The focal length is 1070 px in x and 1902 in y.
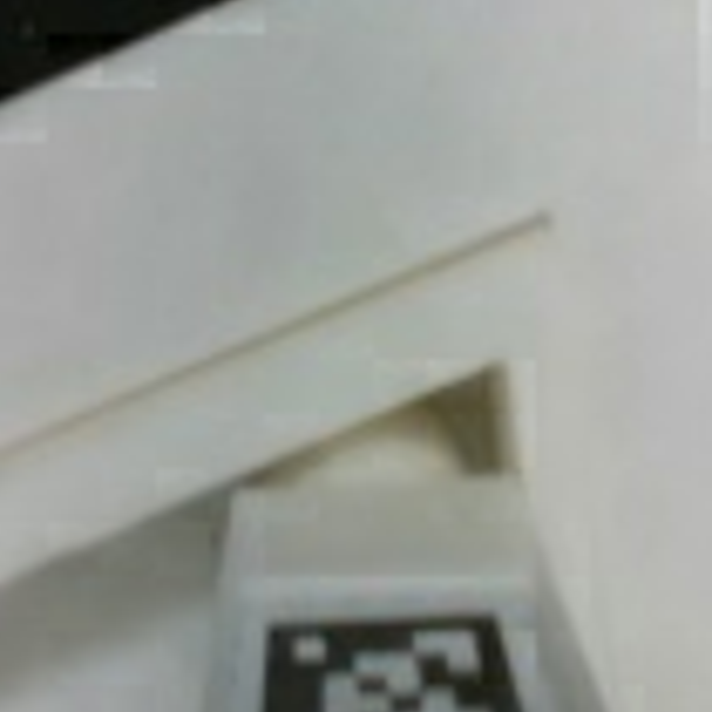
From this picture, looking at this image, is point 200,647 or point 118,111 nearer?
point 118,111

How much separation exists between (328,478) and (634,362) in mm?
34

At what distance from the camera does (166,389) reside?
0.12 m

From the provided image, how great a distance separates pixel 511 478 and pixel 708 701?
0.03 metres

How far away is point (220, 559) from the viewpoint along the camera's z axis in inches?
5.68

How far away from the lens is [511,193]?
0.11 metres

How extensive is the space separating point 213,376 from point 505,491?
0.105 ft

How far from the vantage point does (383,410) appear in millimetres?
114

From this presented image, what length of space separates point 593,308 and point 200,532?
58mm

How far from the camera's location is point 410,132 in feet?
0.37

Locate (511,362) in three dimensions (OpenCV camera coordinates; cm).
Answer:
(1.6, 0.0, 11.4)

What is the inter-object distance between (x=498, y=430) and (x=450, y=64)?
24mm

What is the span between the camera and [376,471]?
12.1cm

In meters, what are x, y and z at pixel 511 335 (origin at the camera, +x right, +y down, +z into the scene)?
(0.016, -0.001, 0.113)

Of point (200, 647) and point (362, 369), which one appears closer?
point (362, 369)

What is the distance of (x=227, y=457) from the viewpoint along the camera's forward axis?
116 millimetres

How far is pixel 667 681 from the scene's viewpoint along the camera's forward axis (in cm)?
11.7

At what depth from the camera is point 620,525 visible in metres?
0.12

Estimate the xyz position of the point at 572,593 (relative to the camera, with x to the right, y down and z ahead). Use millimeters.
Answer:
(23, 14, 116)

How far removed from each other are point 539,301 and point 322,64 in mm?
27
